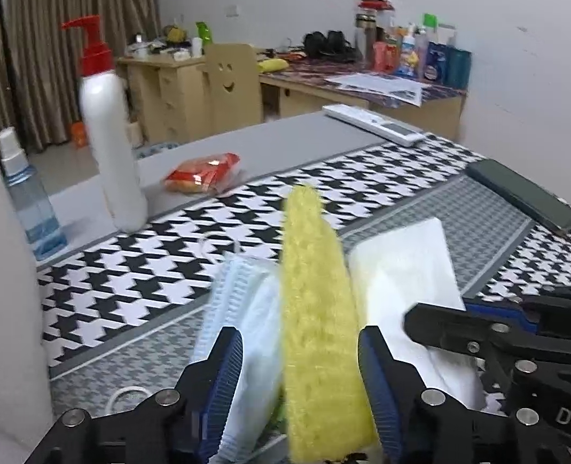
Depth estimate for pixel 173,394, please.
75mm.
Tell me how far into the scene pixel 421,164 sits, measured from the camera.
403mm.
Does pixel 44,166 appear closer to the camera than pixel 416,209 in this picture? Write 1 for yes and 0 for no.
0
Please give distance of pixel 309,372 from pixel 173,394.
49mm.
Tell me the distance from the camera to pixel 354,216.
301mm.
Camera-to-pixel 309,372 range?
106mm.
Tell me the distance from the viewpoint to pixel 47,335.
188mm.
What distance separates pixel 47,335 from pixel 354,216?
281mm.
